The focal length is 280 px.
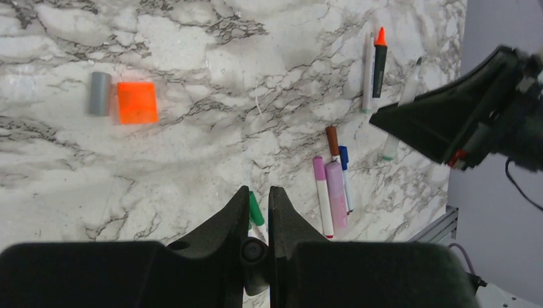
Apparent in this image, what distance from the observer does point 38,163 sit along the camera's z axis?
0.610 ft

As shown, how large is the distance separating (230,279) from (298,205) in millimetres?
284

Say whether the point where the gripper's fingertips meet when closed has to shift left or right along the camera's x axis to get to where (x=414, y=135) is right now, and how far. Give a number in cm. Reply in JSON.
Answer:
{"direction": "right", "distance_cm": 14.3}

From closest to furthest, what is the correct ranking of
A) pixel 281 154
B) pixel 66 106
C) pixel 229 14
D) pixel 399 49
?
1. pixel 66 106
2. pixel 229 14
3. pixel 281 154
4. pixel 399 49

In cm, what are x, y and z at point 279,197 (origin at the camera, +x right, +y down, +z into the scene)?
(0.2, 1.8, 12.1)

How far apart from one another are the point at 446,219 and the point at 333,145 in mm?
520

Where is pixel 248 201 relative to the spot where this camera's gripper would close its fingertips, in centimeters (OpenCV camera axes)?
(-0.4, 0.1, -2.6)

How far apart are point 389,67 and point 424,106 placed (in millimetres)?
216

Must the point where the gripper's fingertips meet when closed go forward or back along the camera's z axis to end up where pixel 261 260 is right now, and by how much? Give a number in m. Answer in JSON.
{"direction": "back", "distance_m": 0.054}

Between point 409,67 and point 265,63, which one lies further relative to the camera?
point 409,67

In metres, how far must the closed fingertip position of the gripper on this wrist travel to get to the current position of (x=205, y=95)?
0.140

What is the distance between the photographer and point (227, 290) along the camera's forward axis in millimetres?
69

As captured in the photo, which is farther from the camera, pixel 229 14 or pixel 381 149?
pixel 381 149

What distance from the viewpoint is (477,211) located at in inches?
27.23

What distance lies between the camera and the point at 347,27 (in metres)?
0.362

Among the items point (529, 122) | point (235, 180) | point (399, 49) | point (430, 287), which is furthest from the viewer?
point (399, 49)

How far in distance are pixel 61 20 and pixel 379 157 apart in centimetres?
43.1

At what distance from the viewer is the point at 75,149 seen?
198 millimetres

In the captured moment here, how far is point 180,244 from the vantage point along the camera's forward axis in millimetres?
72

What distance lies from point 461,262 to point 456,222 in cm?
10.8

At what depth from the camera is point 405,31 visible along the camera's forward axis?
1.492 ft

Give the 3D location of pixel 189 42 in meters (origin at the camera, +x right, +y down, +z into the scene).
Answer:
(-0.072, -0.099, 0.237)

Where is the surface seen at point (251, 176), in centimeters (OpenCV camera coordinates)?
(-2.5, 2.0, 30.1)

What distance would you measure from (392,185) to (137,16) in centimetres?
46.3

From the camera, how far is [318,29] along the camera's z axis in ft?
1.083

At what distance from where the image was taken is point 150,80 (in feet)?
0.729

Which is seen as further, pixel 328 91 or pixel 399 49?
pixel 399 49
